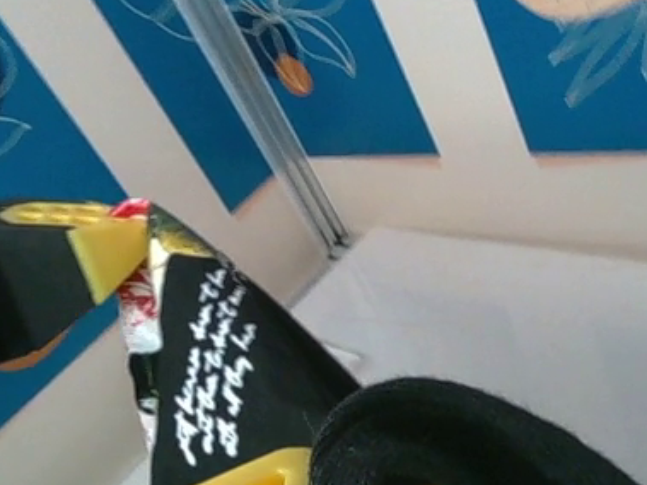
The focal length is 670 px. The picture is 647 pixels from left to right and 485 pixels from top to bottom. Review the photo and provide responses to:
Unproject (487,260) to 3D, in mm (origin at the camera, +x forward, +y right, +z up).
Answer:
(821, 200, -22)

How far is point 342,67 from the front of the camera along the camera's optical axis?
823 mm

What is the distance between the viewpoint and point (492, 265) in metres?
0.810

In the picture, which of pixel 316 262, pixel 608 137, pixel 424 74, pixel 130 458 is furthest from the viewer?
pixel 316 262

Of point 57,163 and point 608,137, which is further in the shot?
point 57,163

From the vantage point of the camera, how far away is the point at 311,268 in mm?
1069

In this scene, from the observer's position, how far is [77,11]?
79.7 centimetres

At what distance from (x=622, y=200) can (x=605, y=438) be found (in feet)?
0.818

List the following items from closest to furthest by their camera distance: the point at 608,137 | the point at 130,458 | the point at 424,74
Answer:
the point at 608,137 < the point at 424,74 < the point at 130,458

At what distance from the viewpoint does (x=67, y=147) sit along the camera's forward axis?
80.1 cm

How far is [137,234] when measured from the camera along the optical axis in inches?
11.54

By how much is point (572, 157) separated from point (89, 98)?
56.2 centimetres

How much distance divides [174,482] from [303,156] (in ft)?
2.617

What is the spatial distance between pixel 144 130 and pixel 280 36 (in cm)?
21.3

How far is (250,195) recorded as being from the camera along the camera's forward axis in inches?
38.77

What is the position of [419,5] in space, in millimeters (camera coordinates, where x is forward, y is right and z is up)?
(688, 98, 242)

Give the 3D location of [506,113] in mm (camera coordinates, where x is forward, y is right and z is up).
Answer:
(707, 192, 136)

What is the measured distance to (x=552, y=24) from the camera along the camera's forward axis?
0.605 metres

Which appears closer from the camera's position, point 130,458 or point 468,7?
point 468,7

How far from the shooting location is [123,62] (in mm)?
839

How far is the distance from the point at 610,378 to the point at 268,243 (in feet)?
1.783

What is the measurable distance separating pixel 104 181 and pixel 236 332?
2.137ft

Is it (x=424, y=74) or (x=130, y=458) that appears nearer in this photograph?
(x=424, y=74)
